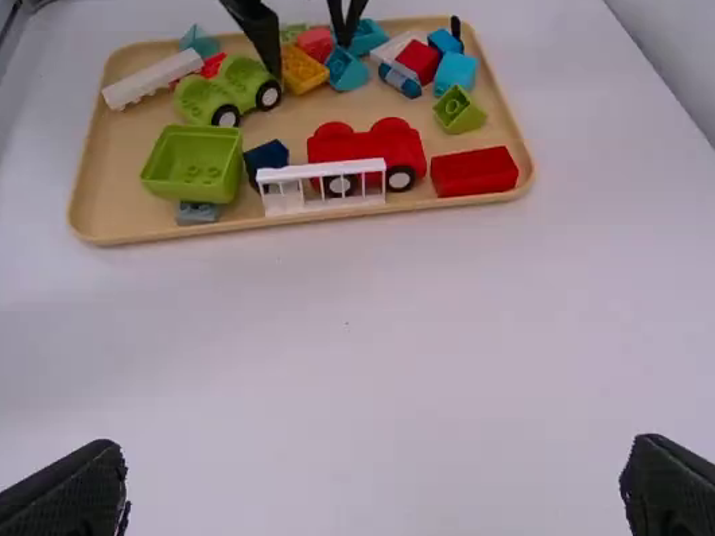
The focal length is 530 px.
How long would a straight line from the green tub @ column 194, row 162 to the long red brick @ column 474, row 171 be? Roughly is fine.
9in
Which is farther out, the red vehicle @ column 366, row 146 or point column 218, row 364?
the red vehicle @ column 366, row 146
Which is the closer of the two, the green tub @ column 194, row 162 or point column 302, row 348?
point column 302, row 348
